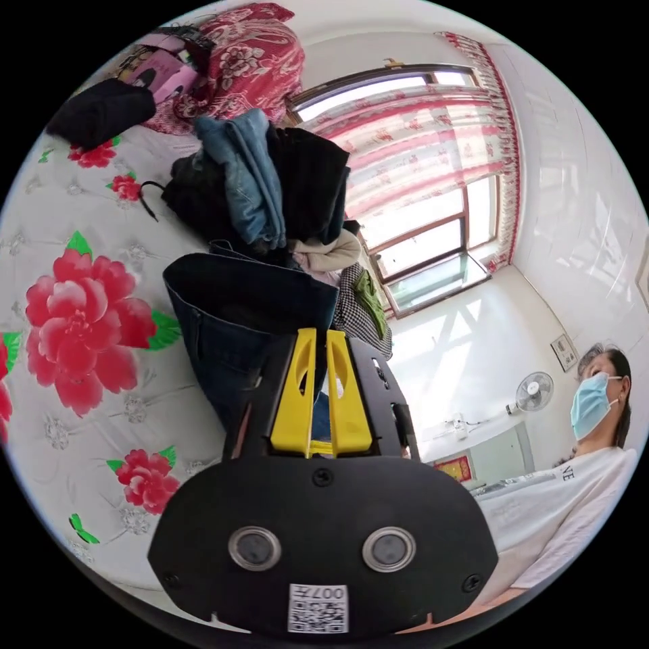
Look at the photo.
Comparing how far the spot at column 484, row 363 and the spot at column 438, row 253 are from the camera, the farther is the spot at column 438, row 253.
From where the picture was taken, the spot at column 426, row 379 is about 228 cm away.
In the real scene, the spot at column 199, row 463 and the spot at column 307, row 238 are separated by 63 cm, point to point.
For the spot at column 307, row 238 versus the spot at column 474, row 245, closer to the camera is the spot at column 307, row 238.
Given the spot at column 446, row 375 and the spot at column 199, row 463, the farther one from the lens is the spot at column 446, row 375.
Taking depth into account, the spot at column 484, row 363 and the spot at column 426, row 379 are 83 cm apart.
